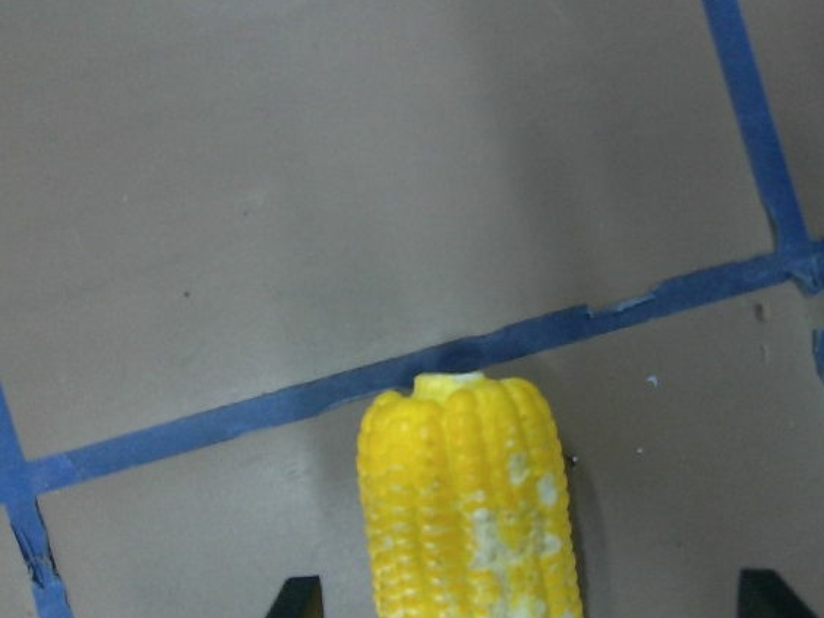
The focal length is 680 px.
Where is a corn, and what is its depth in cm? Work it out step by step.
Pixel: (460, 460)
Opposite edges: (369, 551), (569, 526)
Size in the image = sqrt((569 - 369)^2 + (551 - 526)^2) = 202 px
True size ≈ 4.8 cm
Depth = focal length * true size / size in the image = 680 * 4.8 / 202 = 16.2 cm
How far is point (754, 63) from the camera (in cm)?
19.1
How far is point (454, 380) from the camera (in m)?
0.164
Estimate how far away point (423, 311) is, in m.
0.194
